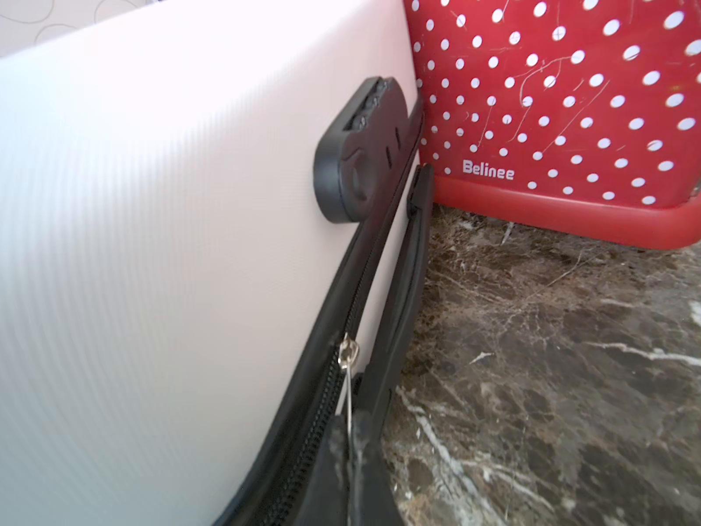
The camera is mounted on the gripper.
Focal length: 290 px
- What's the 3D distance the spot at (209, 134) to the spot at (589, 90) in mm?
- roughly 220 mm
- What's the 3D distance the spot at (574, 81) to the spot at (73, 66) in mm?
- roughly 238 mm
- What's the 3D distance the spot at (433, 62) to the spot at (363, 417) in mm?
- roughly 240 mm
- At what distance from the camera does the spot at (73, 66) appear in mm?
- roughly 62 mm
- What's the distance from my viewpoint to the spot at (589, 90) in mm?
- roughly 178 mm
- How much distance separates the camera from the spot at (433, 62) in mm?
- roughly 227 mm
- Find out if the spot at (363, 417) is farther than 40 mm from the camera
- yes
